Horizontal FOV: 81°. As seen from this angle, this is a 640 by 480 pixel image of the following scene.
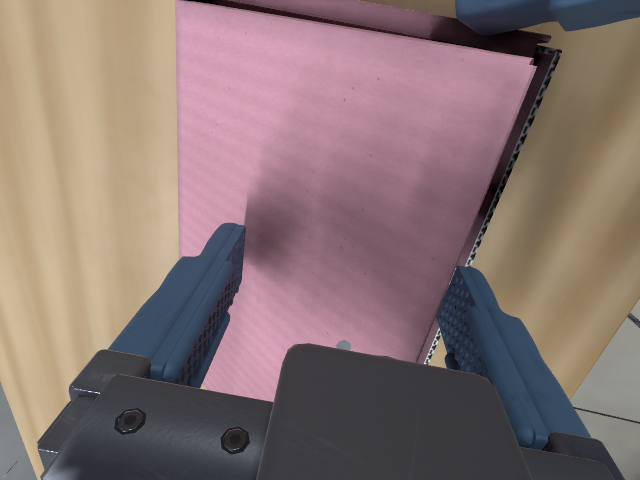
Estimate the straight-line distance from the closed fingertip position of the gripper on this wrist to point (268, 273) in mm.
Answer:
34

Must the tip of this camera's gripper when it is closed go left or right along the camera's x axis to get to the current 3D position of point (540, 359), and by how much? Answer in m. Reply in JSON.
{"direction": "right", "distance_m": 0.053}

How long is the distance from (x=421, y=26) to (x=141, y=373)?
15.5 centimetres

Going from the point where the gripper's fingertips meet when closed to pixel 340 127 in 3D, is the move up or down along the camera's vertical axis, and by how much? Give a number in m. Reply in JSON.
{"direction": "up", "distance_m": 0.049}

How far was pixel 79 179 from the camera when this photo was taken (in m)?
0.305

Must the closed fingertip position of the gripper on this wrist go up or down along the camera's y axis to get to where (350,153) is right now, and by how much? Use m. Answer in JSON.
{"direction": "up", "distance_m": 0.041}

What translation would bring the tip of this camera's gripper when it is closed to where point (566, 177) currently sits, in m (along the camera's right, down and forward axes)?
(0.150, -0.055, 0.086)

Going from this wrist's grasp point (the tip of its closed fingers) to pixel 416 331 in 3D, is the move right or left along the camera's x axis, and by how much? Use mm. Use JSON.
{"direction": "right", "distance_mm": 19}

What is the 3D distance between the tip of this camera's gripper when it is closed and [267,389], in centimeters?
7.9

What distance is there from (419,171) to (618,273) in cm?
25.2

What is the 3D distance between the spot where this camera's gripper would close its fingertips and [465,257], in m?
0.078

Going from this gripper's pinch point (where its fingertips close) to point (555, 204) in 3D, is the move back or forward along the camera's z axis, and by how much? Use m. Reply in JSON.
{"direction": "forward", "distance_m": 0.095}

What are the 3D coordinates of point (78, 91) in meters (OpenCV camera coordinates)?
(-0.175, -0.108, 0.271)

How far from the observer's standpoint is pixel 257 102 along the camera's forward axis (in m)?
0.140

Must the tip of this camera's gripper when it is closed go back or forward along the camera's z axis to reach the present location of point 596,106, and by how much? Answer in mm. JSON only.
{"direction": "forward", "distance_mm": 65}

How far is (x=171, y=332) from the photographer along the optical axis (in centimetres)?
9.4

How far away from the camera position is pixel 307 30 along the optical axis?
0.116 metres

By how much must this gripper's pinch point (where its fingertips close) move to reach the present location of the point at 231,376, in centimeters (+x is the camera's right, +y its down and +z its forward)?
(-6.1, 6.4, 5.6)

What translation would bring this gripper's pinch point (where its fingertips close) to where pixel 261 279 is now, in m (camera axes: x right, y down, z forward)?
(-0.037, 0.004, 0.010)

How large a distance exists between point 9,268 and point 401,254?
41.3 centimetres
